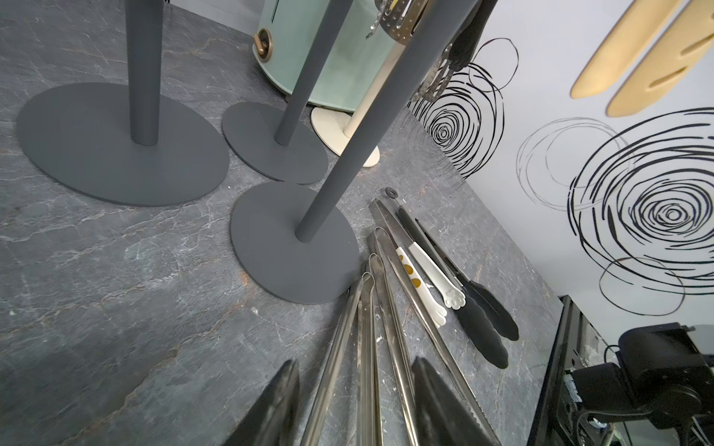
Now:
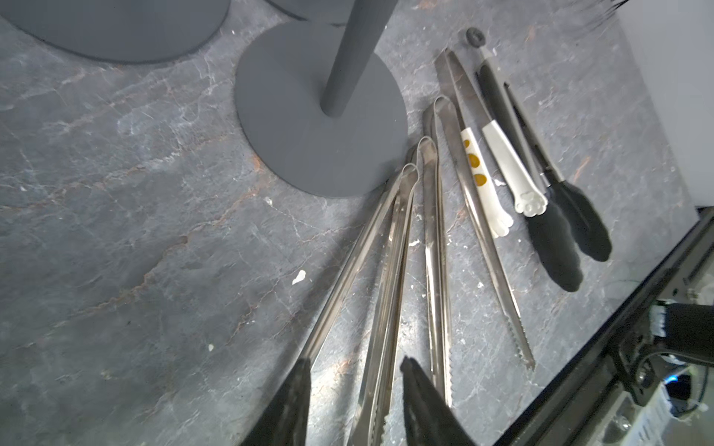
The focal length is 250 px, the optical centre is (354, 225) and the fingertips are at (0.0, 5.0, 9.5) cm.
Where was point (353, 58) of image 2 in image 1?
[323, 204]
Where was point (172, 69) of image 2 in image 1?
[179, 210]
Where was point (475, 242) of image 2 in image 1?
[424, 334]
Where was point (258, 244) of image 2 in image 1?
[245, 352]
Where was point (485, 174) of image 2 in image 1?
[419, 278]
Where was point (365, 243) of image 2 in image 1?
[341, 342]
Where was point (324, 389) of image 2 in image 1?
out of view
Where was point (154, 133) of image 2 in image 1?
[157, 258]
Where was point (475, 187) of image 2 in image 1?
[414, 288]
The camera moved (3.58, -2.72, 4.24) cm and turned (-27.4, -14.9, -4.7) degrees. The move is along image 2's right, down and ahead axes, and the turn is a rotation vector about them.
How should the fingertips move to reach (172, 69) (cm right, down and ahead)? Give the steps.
Same point in image 1: (179, 210)
Lens distortion: small
With the camera's turn undone = (179, 210) rotated by (27.4, 14.9, 4.7) degrees = (251, 75)
Disparity in x = 251 - 172 = 79 px
Pixels from centre = 251 - 354 = -103 px
Depth = (focal length * move right - pixels from centre * move ahead) / disparity = (250 * 3.58 - (-103) * 4.24) / 79 = (895 - (-436.72)) / 79 = 1331.72 / 79 = 16.9 cm
Right of the camera: about -12.4 cm
Down from the camera: about -10.0 cm
Offset = (right, down, depth) - fingertips = (-12.4, -10.0, 16.9) - (0.0, 5.0, 9.5) = (-12.4, -15.0, 7.4) cm
Between the fingers? no
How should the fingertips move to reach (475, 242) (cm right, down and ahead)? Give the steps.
Same point in image 1: (424, 334)
Lens distortion: small, but non-square pixels can throw off triangulation
Estimated depth: about 24.0 cm
Right of the camera: about 11.7 cm
Down from the camera: about 1.5 cm
Offset = (right, down, depth) - fingertips = (11.7, 1.5, 24.0) - (0.0, 5.0, 9.5) = (11.7, -3.5, 14.5) cm
Between the fingers? no
